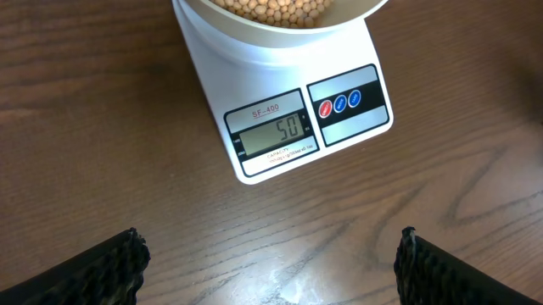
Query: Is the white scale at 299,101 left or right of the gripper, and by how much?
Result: Roughly 2.1cm to the right for the white scale at 299,101.
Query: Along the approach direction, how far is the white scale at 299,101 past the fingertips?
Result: 15.3cm from the fingertips.
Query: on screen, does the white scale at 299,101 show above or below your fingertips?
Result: In the frame, the white scale at 299,101 is above the fingertips.
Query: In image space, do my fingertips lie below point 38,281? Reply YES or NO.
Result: NO.
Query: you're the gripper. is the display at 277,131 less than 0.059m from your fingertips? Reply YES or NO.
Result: NO
